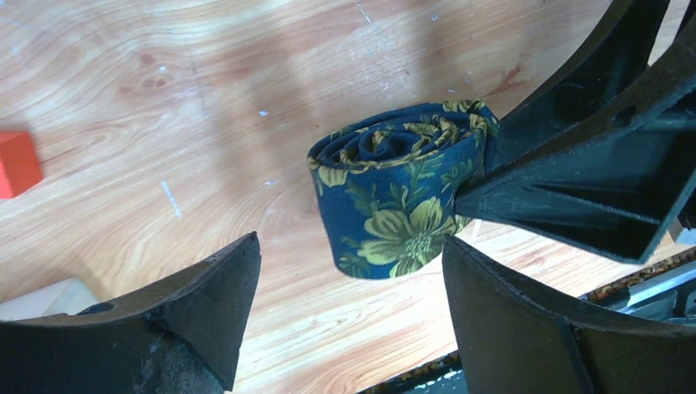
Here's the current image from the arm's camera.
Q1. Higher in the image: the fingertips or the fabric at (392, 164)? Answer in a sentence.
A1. In the image, the fabric at (392, 164) appears higher than the fingertips.

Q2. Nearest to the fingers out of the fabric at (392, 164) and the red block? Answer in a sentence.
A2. The fabric sits closer.

